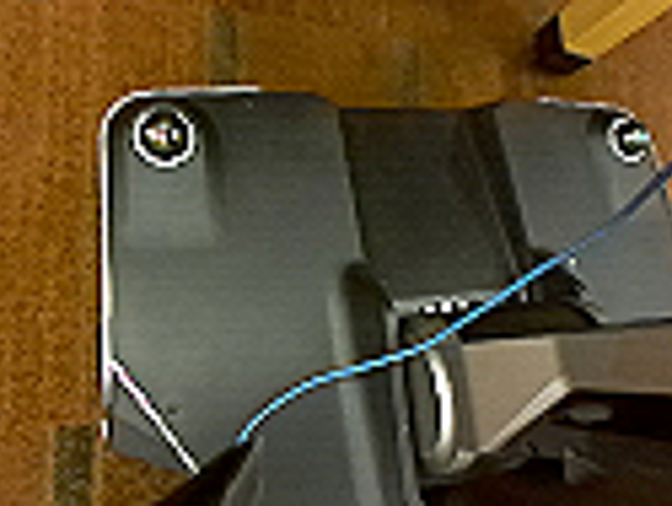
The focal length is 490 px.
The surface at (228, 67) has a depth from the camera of 76 centimeters.
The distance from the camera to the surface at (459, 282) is 51 centimeters.
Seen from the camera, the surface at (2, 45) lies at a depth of 67 centimeters.
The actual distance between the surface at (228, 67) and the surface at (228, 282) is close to 48 centimeters.
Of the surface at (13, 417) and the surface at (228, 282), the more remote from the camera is the surface at (13, 417).
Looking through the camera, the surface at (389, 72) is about 86 centimeters away.
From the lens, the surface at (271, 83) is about 78 centimeters away.
